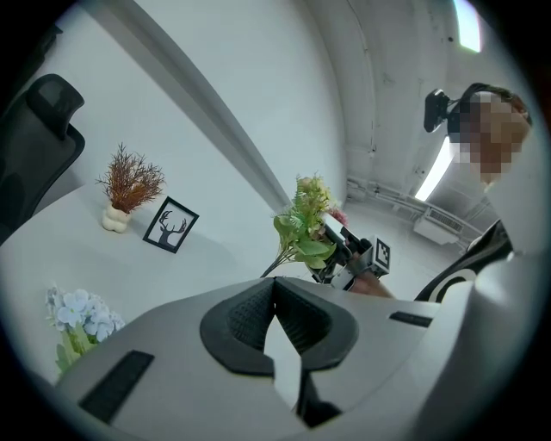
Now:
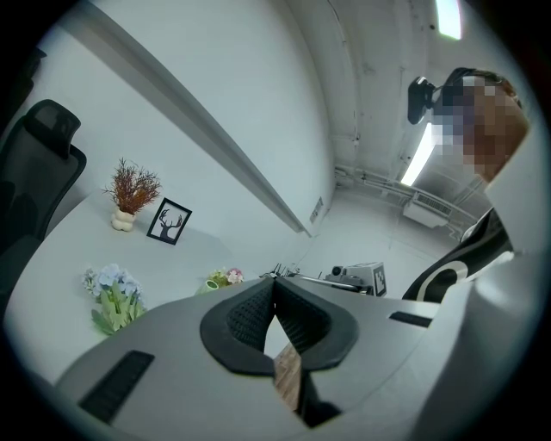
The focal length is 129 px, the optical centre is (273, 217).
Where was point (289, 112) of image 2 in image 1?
[308, 117]
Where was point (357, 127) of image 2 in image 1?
[374, 139]
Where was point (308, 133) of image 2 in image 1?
[325, 141]
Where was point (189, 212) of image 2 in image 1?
[196, 216]
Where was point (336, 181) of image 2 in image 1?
[347, 193]
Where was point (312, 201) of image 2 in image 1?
hidden
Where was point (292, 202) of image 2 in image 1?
hidden
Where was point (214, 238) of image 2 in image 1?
[220, 245]
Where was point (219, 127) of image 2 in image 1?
[237, 125]
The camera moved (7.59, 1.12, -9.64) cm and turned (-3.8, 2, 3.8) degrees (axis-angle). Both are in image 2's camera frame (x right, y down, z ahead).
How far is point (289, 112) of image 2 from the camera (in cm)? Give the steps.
Match in image 1: (308, 117)
Lens distortion: too large to triangulate
Estimated depth ≈ 107.0 cm
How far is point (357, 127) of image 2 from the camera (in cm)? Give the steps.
Match in image 1: (374, 139)
Lens distortion: too large to triangulate
Estimated depth ≈ 148.1 cm
